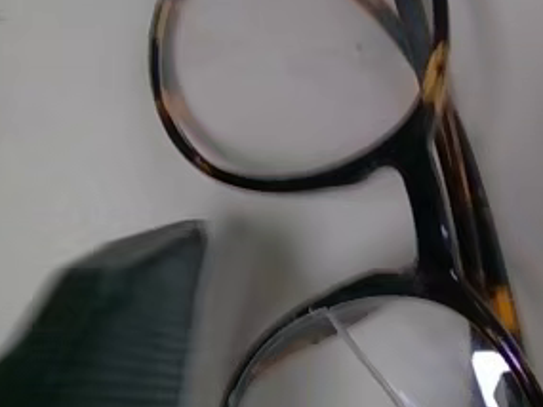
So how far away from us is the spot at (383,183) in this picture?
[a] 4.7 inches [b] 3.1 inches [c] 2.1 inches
[a] 4.7 inches
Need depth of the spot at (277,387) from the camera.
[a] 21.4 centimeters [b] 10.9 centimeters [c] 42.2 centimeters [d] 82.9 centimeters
[b] 10.9 centimeters
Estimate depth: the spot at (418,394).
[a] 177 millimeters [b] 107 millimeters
[b] 107 millimeters
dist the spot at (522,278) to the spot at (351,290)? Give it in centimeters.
2.5 centimeters
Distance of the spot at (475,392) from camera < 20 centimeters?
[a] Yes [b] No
[a] Yes
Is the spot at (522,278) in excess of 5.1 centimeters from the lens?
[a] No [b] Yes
[b] Yes
